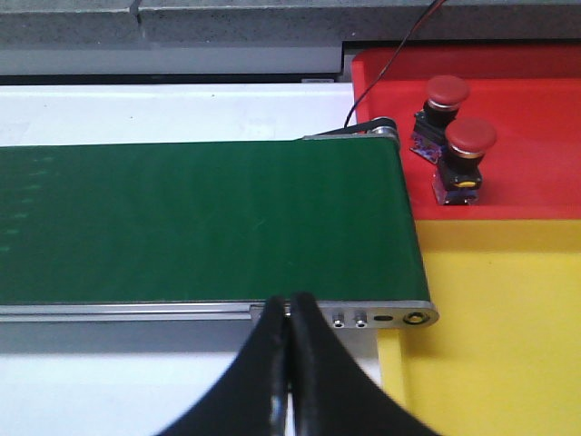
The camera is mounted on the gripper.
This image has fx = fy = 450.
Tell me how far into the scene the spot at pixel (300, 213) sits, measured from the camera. 12.6 in.
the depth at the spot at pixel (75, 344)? 13.2 in.
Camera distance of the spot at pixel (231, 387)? 2.9 in.
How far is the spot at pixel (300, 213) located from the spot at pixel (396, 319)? 3.8 in.
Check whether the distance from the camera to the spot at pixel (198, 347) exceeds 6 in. Yep.
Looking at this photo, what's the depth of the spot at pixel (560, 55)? 19.8 in.
